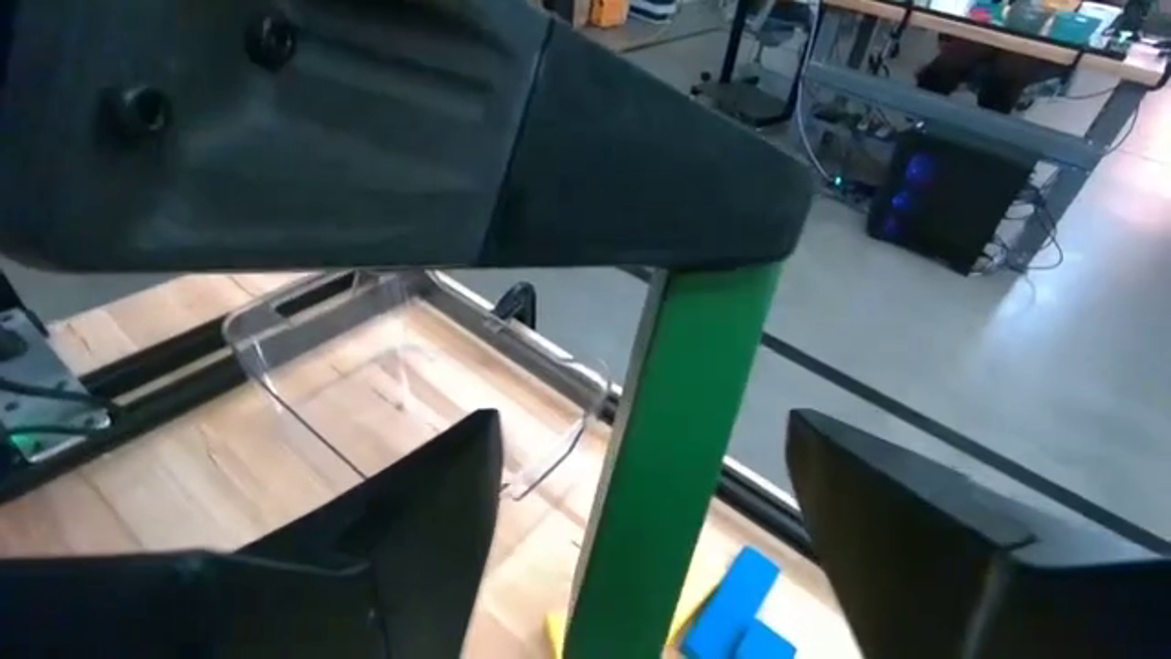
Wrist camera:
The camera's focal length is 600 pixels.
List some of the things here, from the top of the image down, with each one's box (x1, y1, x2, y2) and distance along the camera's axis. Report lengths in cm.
- black computer tower: [867, 126, 1036, 275], 251.1 cm
- clear plastic bin: [223, 271, 611, 500], 55.0 cm
- wooden desk: [0, 275, 858, 659], 44.8 cm
- blue block: [681, 547, 779, 659], 37.8 cm
- yellow block: [545, 566, 726, 659], 40.5 cm

